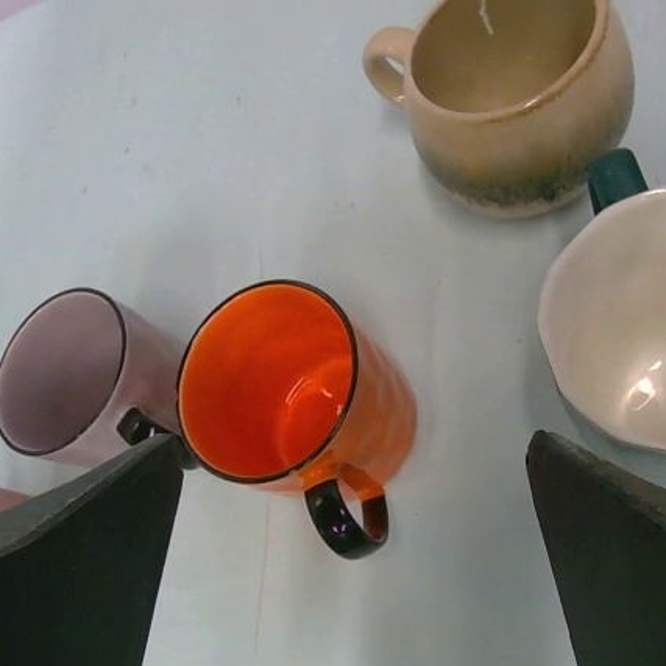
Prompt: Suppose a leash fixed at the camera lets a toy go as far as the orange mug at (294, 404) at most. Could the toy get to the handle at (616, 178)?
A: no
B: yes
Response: B: yes

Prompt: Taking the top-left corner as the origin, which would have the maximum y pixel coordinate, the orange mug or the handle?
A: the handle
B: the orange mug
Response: B: the orange mug

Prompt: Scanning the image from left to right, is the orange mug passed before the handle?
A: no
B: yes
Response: B: yes

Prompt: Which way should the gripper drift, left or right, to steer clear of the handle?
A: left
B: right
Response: A: left

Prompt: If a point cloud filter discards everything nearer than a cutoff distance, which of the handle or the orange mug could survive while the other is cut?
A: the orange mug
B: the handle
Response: A: the orange mug

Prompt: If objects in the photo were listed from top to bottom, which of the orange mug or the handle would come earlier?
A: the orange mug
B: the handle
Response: B: the handle

